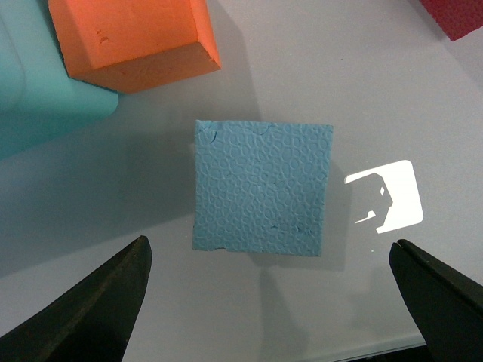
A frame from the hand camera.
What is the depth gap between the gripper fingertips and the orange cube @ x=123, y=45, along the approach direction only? 6.6 cm
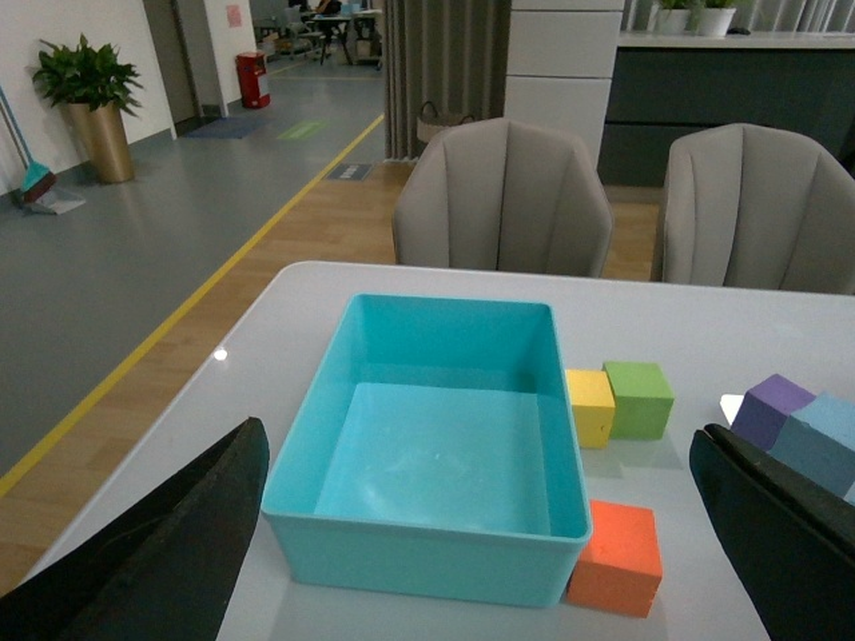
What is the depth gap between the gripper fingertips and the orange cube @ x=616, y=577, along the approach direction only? 17.0 cm
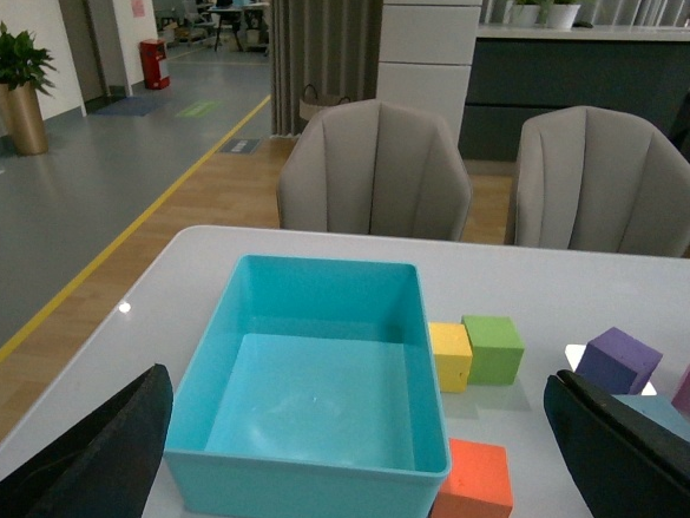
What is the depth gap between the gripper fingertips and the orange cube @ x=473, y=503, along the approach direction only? 16.9 cm
